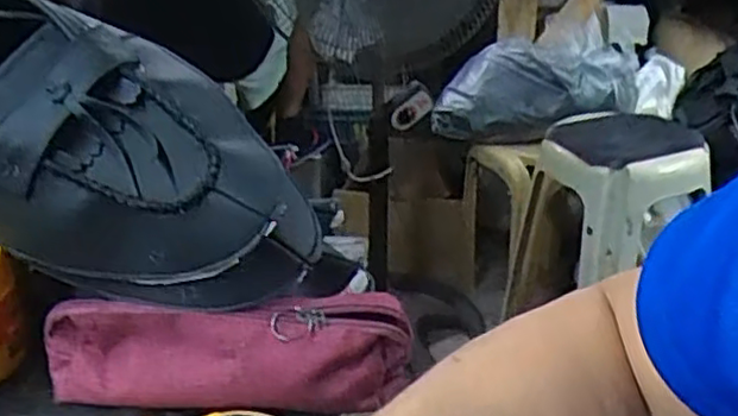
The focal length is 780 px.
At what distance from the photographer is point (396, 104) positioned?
1.484 metres

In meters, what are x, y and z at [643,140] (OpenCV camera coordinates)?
(0.484, -0.118, 1.369)

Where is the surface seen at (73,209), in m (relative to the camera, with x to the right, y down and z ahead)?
(-0.174, 0.001, 0.462)

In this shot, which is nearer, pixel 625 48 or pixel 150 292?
pixel 150 292

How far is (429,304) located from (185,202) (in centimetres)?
141.3

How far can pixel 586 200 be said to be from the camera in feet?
4.105

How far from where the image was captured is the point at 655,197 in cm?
124.5

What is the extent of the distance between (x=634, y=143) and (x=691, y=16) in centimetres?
59.7

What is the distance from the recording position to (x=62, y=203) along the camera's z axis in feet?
1.515

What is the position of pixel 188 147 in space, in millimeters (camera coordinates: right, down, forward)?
(-109, -36, 473)

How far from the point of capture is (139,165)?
0.471 metres

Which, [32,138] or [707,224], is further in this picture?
[32,138]

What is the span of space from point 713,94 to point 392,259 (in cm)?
90.2

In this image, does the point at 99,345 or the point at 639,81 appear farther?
the point at 639,81

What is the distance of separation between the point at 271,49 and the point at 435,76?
53.0 cm

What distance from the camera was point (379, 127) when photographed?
1591 millimetres

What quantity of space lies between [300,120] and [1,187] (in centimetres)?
187.3

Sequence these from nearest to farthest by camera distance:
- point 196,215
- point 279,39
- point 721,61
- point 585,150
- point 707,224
point 707,224, point 196,215, point 585,150, point 721,61, point 279,39

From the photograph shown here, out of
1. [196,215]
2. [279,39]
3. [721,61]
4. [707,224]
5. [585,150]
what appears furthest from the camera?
[279,39]

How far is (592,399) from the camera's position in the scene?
314 millimetres

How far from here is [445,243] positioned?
1.878 metres

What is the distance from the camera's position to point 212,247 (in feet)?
1.513

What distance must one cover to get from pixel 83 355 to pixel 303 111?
182.5 cm
